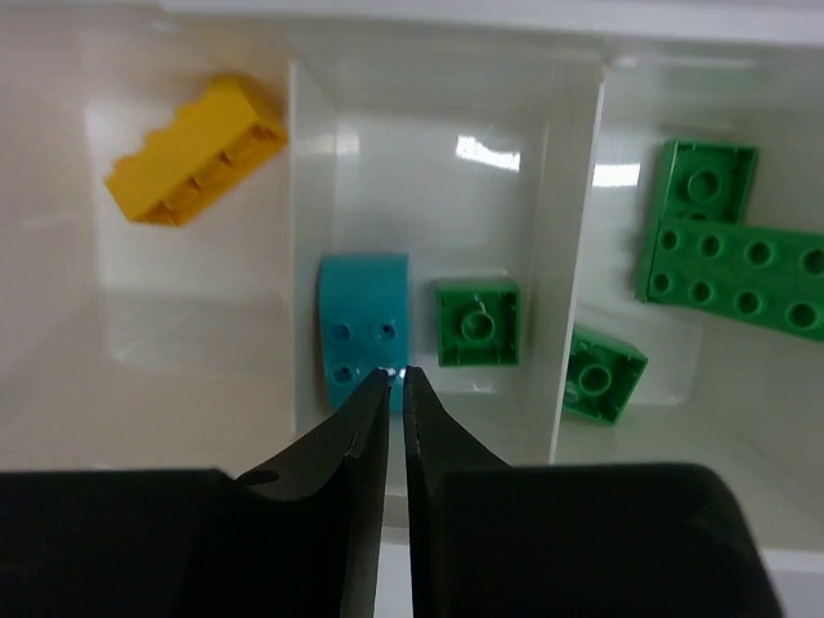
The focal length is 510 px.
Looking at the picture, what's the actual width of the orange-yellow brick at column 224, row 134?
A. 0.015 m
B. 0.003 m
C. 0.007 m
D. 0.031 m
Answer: D
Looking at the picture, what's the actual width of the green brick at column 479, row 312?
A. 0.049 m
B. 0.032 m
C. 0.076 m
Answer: B
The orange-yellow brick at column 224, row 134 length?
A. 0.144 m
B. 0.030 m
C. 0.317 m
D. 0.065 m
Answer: D
